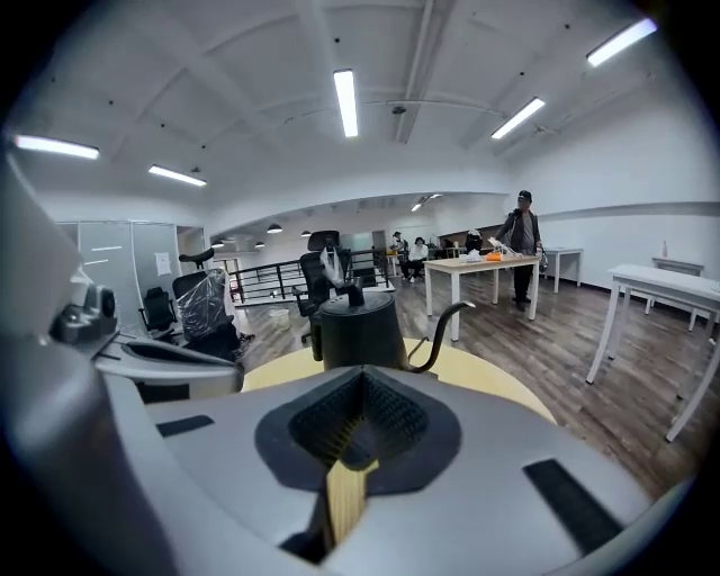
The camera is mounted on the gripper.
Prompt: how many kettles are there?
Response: just one

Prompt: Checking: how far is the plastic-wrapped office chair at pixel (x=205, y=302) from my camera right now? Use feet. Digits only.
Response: 3.6

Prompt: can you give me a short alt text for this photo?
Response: gripper's view of a black kettle on a round table

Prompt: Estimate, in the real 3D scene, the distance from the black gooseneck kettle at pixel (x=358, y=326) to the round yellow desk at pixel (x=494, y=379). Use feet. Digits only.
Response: 0.9

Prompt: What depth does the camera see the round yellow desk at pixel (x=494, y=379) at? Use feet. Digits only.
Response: 0.8

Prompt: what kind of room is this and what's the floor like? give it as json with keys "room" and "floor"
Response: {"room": "open office or workshop space", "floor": "wood-look planks"}

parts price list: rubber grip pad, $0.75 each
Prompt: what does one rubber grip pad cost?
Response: $0.75

